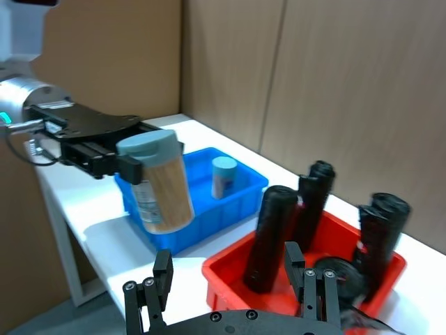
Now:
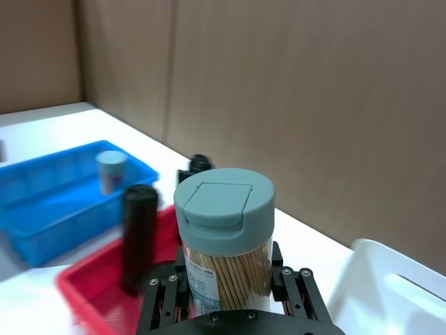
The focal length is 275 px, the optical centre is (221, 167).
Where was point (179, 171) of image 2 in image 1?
[299, 176]
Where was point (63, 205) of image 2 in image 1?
hidden
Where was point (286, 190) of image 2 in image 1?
hidden
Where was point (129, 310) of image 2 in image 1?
[255, 304]
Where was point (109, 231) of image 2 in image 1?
[225, 230]
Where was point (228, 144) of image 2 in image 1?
[330, 154]
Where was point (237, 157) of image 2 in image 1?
[339, 167]
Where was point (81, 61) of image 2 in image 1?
[182, 77]
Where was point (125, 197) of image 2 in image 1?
[267, 196]
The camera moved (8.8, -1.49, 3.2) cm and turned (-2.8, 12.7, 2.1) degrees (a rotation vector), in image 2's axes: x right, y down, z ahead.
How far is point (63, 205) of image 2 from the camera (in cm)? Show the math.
In image 1: hidden, so can't triangulate
Depth ≈ 49.9 cm
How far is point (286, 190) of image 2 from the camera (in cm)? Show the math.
In image 1: hidden, so can't triangulate
Depth ≈ 57.5 cm
